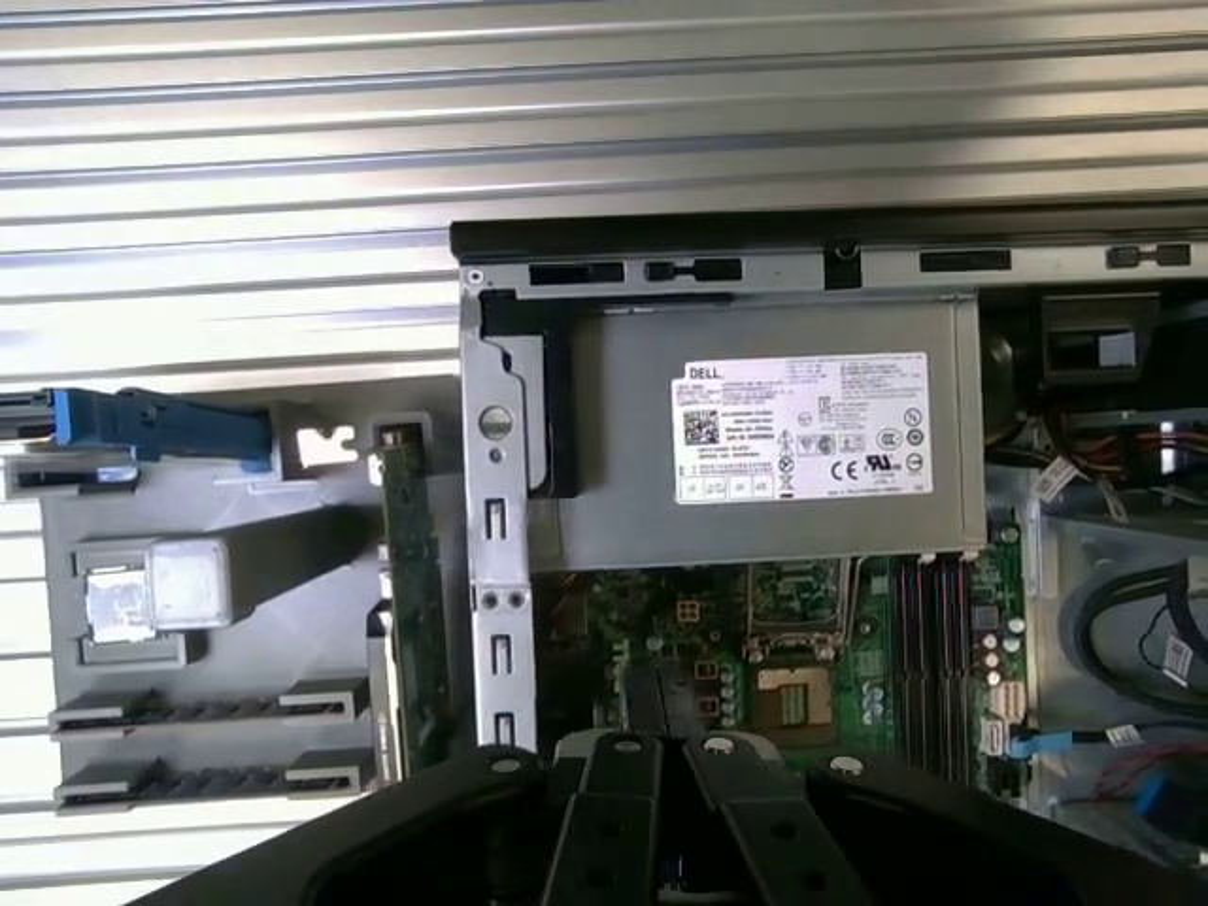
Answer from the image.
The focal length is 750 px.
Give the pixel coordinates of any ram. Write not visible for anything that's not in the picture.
x=414, y=603
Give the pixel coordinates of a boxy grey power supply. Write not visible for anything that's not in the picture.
x=621, y=444
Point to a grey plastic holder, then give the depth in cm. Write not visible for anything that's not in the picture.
x=189, y=654, 36 cm
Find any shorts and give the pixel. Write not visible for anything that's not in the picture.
not visible
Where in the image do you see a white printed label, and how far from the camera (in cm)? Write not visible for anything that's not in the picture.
x=803, y=429, 22 cm
